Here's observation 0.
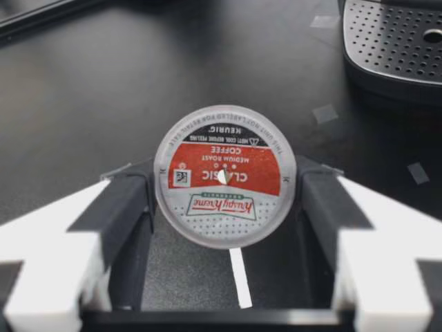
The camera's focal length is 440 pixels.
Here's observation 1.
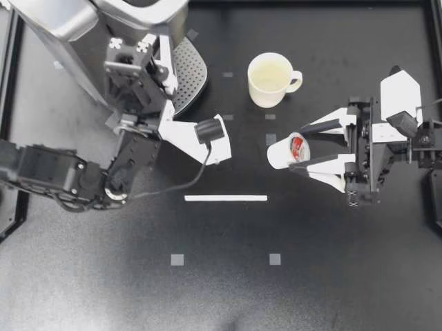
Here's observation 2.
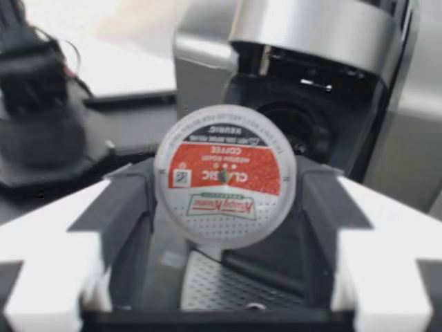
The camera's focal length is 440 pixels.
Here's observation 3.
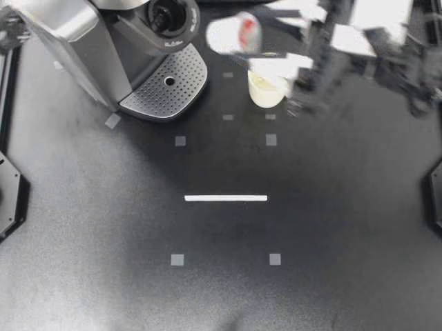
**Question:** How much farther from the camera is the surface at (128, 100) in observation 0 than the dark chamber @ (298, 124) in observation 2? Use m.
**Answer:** 0.209

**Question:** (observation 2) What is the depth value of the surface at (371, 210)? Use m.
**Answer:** 0.080

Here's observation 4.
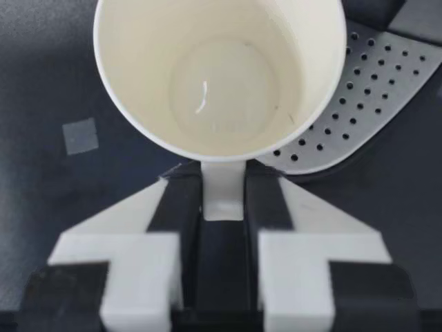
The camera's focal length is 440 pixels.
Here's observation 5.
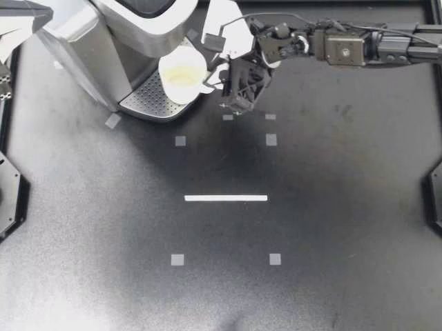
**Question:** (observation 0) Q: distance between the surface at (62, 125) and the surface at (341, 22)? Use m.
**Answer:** 0.319

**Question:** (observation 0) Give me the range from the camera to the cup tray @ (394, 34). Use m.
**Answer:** 0.396

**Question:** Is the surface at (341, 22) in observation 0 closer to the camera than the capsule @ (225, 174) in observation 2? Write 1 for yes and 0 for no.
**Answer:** 0

